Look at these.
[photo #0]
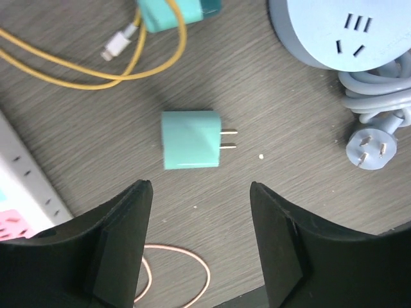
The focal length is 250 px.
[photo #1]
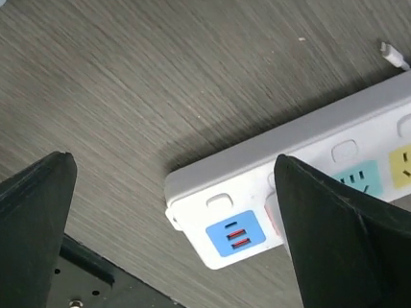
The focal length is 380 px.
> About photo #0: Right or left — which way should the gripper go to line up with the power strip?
left
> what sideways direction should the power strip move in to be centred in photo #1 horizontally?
left
